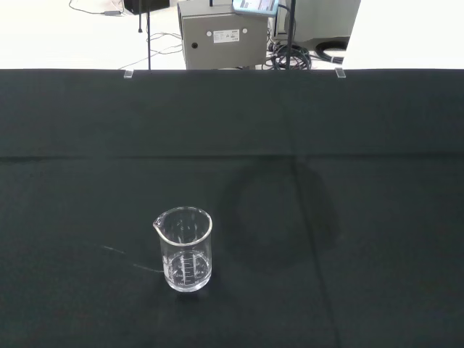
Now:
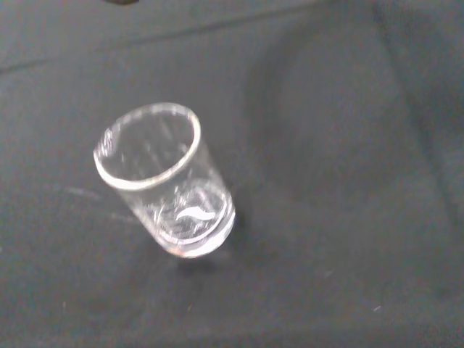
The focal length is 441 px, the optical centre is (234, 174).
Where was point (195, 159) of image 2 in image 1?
[206, 238]
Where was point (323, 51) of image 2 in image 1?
[262, 185]
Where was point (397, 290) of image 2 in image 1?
[294, 314]
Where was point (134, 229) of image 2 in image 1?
[149, 273]
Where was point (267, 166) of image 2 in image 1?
[229, 246]
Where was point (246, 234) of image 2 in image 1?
[217, 282]
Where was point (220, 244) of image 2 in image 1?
[202, 286]
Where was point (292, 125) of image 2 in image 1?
[244, 225]
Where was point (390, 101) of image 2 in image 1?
[297, 220]
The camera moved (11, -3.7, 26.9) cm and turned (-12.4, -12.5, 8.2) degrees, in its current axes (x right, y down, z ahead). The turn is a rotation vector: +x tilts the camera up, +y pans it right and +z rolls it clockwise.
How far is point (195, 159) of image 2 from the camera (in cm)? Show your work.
Same point in image 1: (206, 238)
Lens distortion: small
Without the rotation = (206, 238) rotated by (12.4, 12.5, -8.2) degrees = (305, 139)
Disparity in x = 305 − 195 = 110 px
Pixels from centre = 305 − 234 = 71 px
Depth = (focal length × move right − pixels from centre × move ahead) / disparity = (441 × 11 − 71 × 26.9) / 110 = (4851 − 1909.9) / 110 = 2941.1 / 110 = 26.7 cm
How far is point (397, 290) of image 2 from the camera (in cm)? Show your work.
Same point in image 1: (294, 314)
Lens distortion: small
Without the rotation = (294, 314) rotated by (12.4, 12.5, -8.2) degrees = (405, 202)
Disparity in y = 202 − 290 = -88 px
Pixels from centre = 202 − 174 = 28 px
Depth = (focal length × move down − pixels from centre × move ahead) / disparity = (441 × (-3.7) − 28 × 26.9) / (-88) = (-1631.7 − 753.2) / (-88) = -2384.9 / (-88) = 27.1 cm
